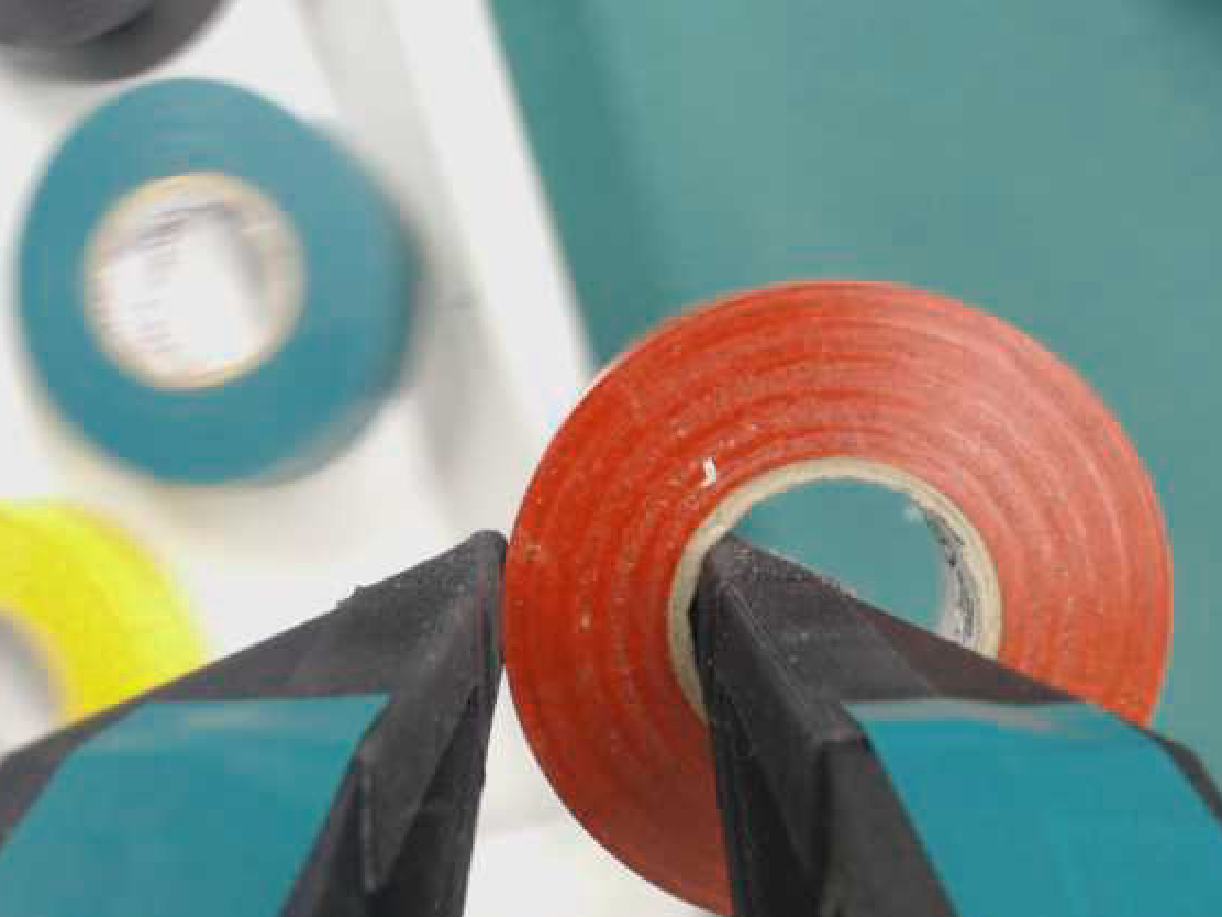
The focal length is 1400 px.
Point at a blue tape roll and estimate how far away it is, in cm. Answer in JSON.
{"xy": [271, 418], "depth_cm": 23.8}
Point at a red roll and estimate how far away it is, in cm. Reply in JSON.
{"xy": [895, 385], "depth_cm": 14.6}
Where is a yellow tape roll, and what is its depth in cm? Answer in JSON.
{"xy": [27, 616], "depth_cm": 25.0}
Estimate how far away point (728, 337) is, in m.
0.147
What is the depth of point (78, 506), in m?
0.265
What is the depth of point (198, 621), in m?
0.262
